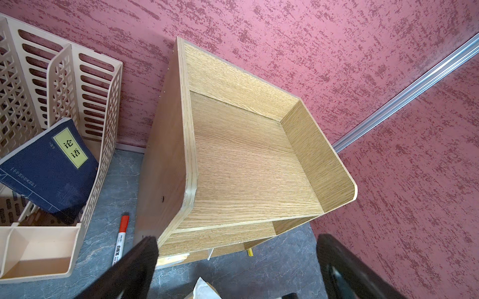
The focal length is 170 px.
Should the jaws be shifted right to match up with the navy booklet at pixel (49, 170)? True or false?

false

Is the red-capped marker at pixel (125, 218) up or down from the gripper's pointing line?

down

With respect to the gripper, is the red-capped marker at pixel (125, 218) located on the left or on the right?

left

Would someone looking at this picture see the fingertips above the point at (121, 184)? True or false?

false

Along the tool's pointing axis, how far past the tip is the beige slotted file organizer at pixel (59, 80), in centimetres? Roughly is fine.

26 cm

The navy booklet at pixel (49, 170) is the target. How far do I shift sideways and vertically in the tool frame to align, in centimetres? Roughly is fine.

36 cm left, then 9 cm down

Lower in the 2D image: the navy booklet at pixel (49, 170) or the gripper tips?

the gripper tips

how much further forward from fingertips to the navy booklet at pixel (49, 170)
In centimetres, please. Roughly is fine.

20 cm

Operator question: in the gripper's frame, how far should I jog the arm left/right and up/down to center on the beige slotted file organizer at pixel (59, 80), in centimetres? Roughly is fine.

32 cm left, then 5 cm up

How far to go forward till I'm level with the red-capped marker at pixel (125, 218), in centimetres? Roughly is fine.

24 cm

